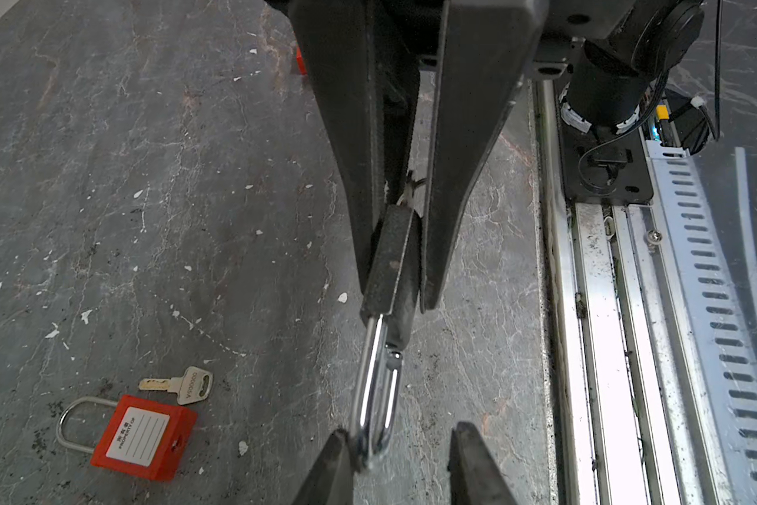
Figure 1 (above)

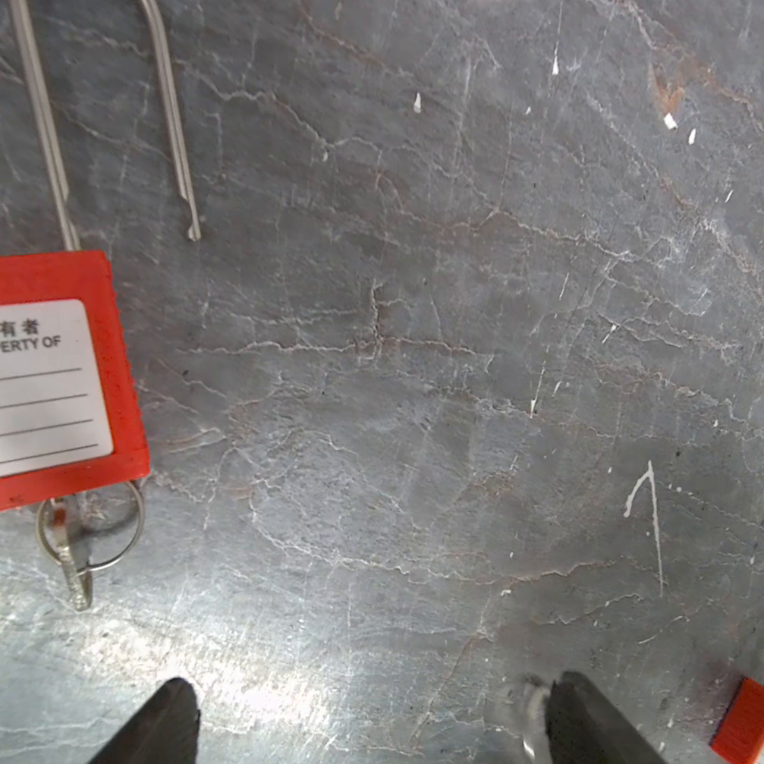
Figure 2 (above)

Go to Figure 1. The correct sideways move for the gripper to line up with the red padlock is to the left.
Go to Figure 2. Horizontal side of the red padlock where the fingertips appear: left
